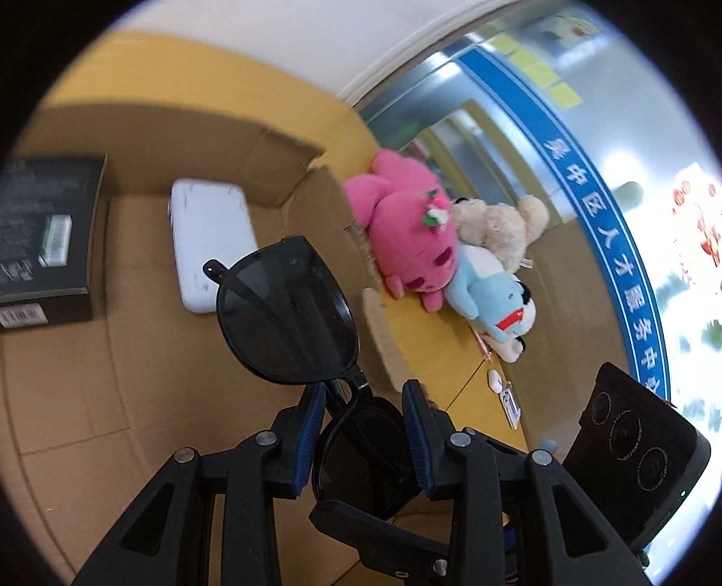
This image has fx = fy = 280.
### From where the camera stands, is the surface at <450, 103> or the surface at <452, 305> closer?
surface at <452, 305>

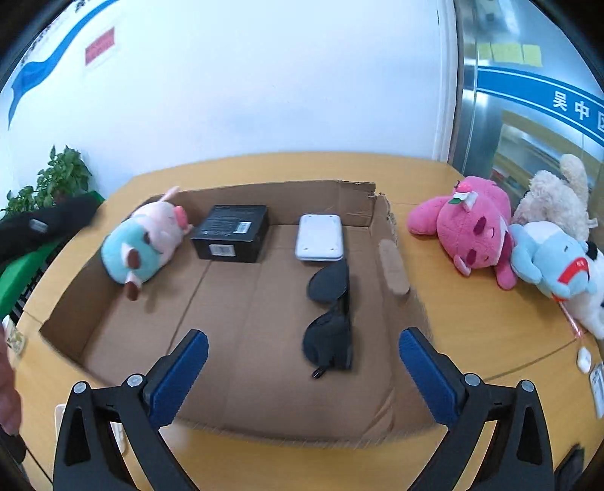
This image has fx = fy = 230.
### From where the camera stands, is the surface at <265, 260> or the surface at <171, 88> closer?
surface at <265, 260>

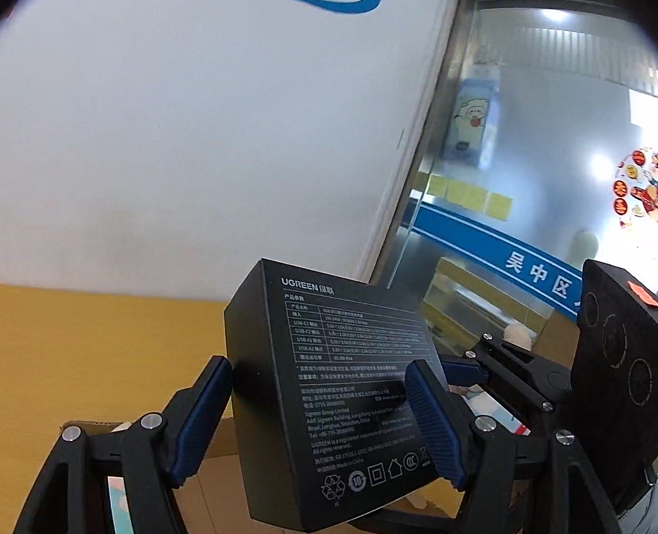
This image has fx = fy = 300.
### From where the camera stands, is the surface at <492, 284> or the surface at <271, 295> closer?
surface at <271, 295>

